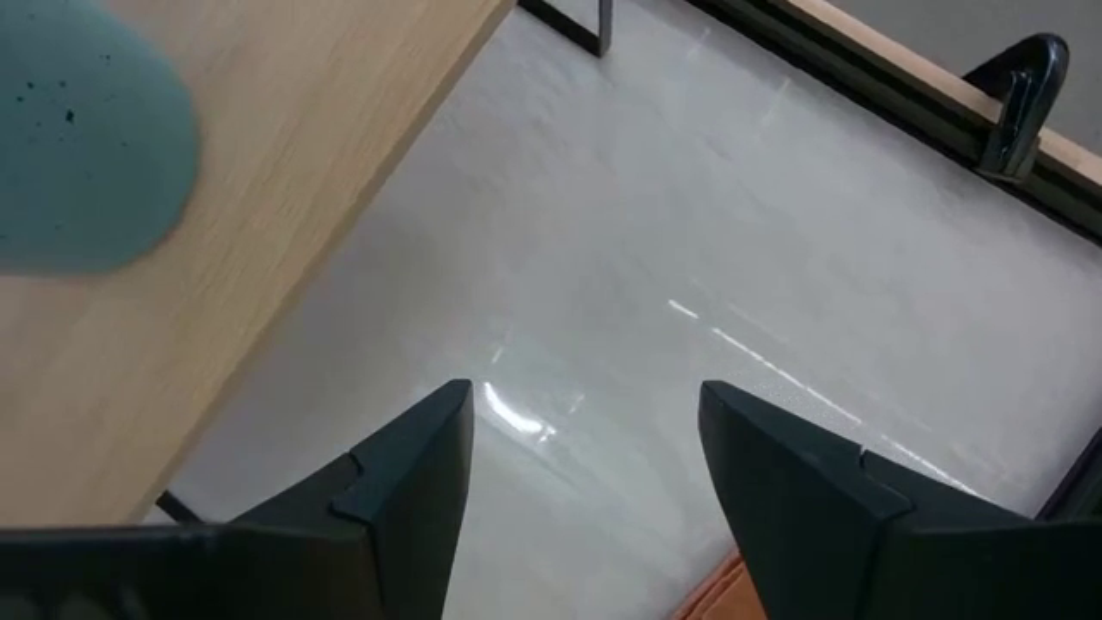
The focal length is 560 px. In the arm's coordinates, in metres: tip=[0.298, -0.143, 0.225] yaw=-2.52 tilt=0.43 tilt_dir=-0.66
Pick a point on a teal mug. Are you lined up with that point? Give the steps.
Teal mug: pixel (97, 114)
Going straight down, the gripper lands at: (619, 362)
Offset right in the image ~ -0.149 m
Offset up in the image ~ 0.080 m
Image right, in the arm's axes = (cos(yaw), sin(yaw)) = (cos(-2.52), sin(-2.52)) = (-0.813, -0.582)
Image up, in the arm's axes = (-sin(yaw), cos(yaw)) = (0.582, -0.813)
Move = offset right * image right + offset up * image up = -0.149 * (-0.813, -0.582) + 0.080 * (0.582, -0.813) = (0.168, 0.022) m
Target = tip + move = (0.298, -0.143) + (0.168, 0.022) = (0.466, -0.121) m
Distance to move = sqrt(0.168**2 + 0.022**2) = 0.169 m
Lined up (within 0.02 m)? 0.169 >= 0.02, so no
